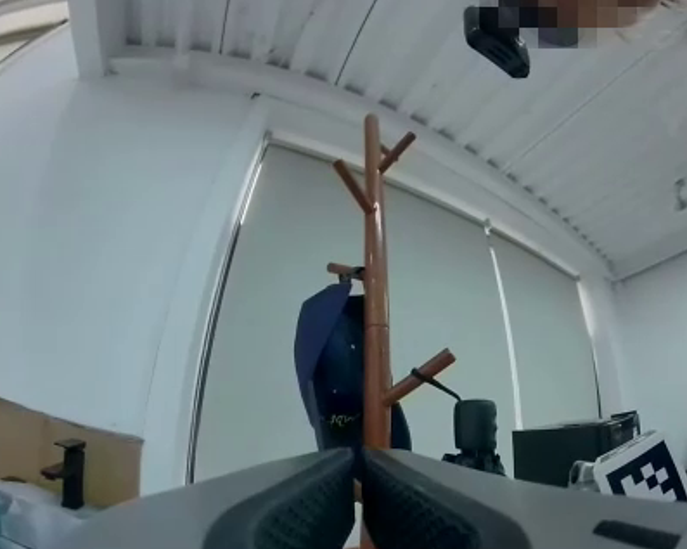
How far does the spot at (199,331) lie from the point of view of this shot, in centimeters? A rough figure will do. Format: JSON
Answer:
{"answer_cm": 89}
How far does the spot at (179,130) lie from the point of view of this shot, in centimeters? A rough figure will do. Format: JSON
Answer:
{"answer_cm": 123}
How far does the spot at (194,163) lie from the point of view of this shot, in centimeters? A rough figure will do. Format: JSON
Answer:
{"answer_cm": 117}
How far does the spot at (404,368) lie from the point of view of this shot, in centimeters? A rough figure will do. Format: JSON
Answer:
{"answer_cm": 125}
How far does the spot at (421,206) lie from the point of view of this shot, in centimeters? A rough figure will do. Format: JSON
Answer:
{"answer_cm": 195}
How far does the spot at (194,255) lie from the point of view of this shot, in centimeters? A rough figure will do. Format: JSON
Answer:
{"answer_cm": 94}
